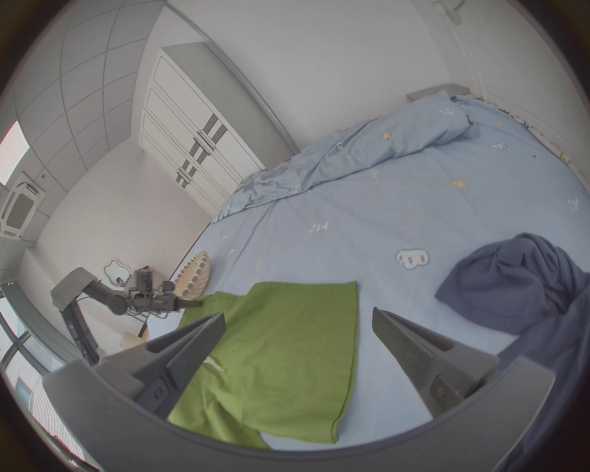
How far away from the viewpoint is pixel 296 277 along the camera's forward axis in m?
0.33

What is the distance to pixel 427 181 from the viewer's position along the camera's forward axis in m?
0.28

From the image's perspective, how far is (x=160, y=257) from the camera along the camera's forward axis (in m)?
2.43

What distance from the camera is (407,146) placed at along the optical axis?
0.36m

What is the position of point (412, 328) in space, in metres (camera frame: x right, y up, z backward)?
(0.056, -0.044, -0.058)

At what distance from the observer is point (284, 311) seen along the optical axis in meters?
0.28

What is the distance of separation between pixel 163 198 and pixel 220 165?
1848 millimetres

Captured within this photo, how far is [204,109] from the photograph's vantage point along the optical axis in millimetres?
969

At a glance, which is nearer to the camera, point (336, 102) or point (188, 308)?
point (188, 308)

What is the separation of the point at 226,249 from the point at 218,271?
0.12 metres

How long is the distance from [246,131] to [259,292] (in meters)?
1.34

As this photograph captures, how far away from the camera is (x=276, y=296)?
0.31 meters

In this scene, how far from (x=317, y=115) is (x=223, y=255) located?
1.40 m

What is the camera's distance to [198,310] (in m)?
0.43

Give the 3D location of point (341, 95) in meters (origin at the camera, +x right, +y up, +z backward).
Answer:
(0.390, 1.152, -1.008)

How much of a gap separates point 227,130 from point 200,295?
4.056 ft

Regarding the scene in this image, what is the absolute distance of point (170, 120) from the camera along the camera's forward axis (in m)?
1.10

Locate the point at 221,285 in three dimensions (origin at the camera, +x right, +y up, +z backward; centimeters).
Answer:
(-24.4, -16.5, -49.0)

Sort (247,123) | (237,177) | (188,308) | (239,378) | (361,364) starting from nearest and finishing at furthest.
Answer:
1. (361,364)
2. (239,378)
3. (188,308)
4. (247,123)
5. (237,177)

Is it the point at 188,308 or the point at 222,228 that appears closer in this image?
the point at 188,308

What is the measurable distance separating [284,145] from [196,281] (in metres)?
1.53

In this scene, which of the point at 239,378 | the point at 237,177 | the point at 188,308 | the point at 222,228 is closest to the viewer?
the point at 239,378

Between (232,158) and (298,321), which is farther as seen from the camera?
(232,158)
